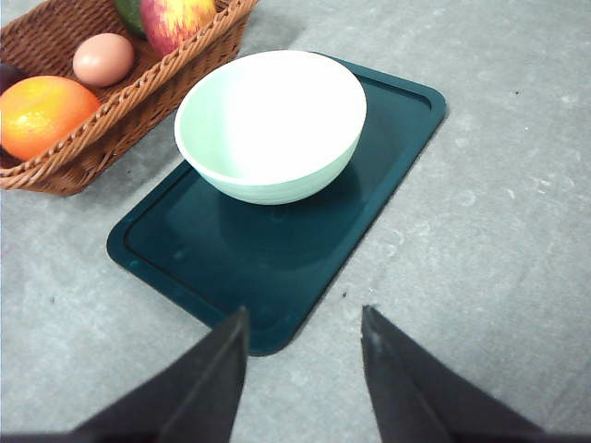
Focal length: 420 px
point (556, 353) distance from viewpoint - 24.3 cm
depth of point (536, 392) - 23.3 cm
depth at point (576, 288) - 26.3 cm
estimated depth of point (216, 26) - 36.0 cm
